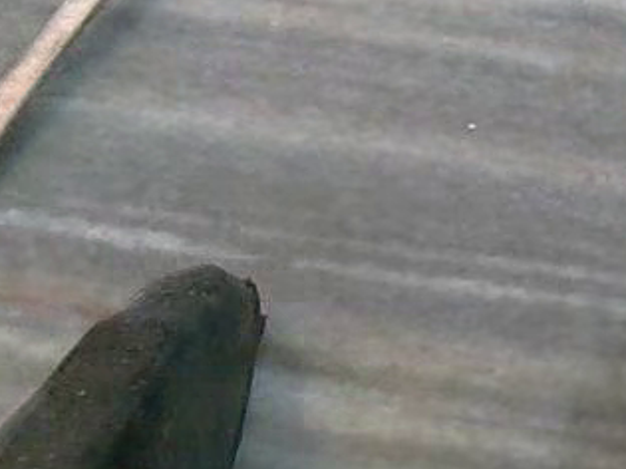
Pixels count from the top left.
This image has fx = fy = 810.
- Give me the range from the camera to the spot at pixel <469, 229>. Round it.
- about 5 in
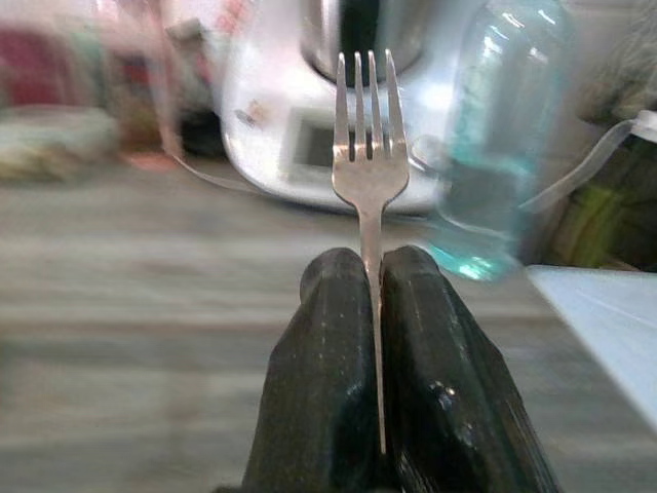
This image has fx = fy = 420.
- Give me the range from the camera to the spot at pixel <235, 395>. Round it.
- about 8 in
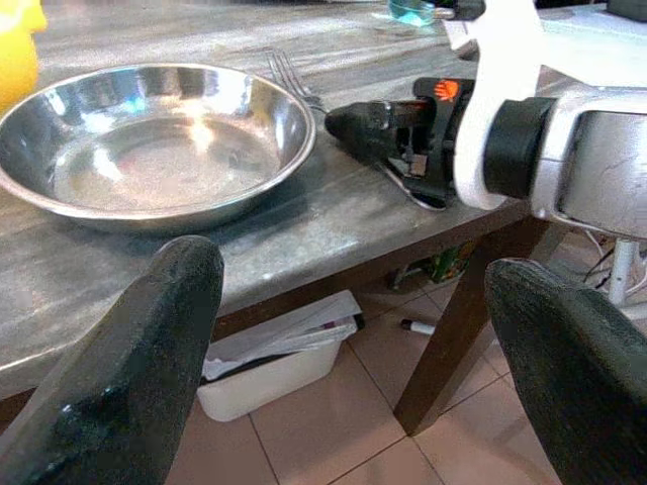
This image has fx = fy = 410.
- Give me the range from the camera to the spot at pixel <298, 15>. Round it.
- about 19 in
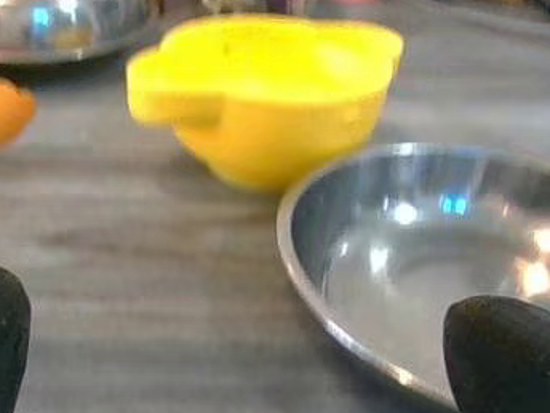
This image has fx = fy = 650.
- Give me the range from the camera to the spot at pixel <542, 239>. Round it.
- about 11 in
